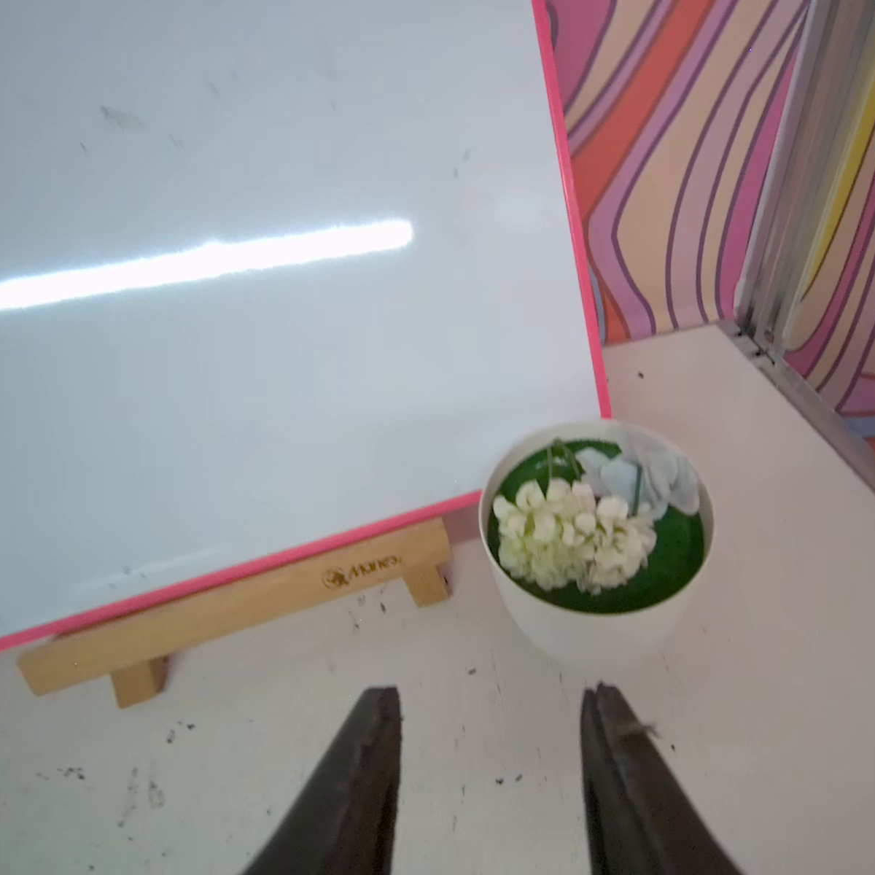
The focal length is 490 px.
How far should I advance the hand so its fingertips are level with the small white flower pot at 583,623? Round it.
0.07 meters from the fingertips.

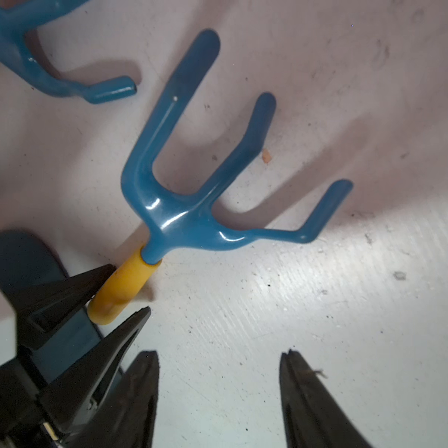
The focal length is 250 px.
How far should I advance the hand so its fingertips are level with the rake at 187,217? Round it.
0.05 meters from the fingertips.

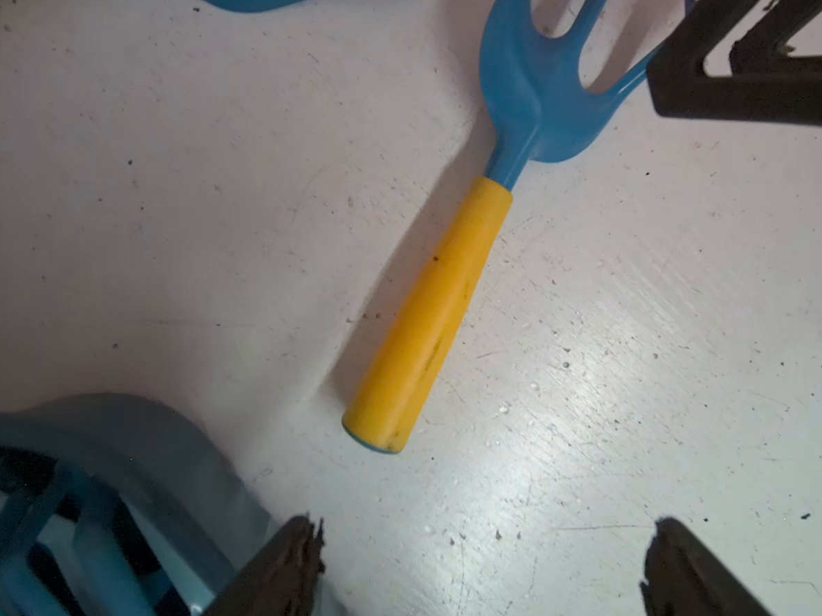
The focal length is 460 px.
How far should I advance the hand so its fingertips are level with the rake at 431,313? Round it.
0.09 meters from the fingertips.

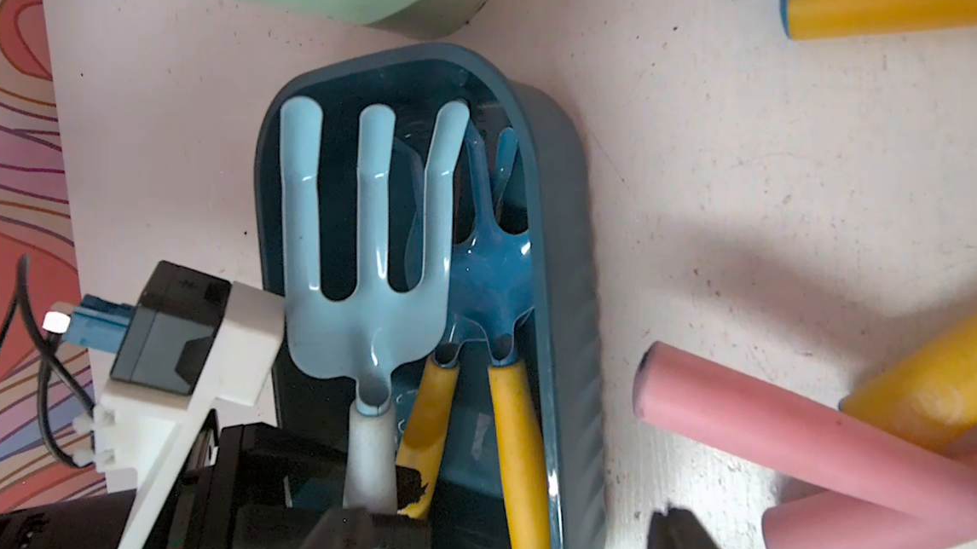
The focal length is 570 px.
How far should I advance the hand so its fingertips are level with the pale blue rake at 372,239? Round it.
0.15 meters from the fingertips.

